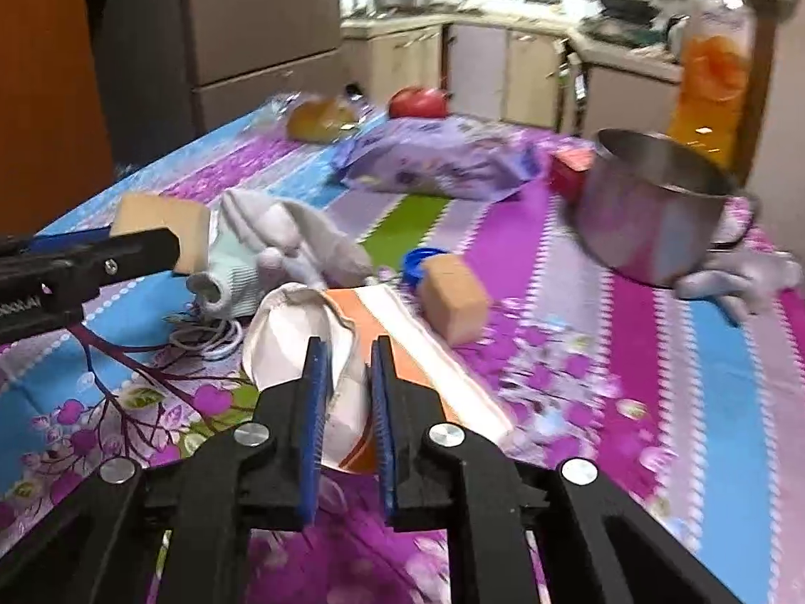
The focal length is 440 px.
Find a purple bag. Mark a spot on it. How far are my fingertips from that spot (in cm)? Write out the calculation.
Where the fingertips would meet: at (353, 358), depth ≈ 12.9 cm
Purple bag: at (458, 159), depth ≈ 39.3 cm
Forward = object depth - fingertip depth = 39.3 - 12.9 = 26.4 cm
Right of the fingertips ≈ 9.9 cm
Down from the fingertips ≈ -11.0 cm
Total distance = sqrt(forward^2 + right^2 + down^2) = sqrt(26.4^2 + 9.9^2 + (-11.0)^2) = 30.3 cm
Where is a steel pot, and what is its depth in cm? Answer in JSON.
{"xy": [648, 213], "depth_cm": 26.9}
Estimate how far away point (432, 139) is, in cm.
40.5
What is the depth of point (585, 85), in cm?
130.3
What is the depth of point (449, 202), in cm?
40.9
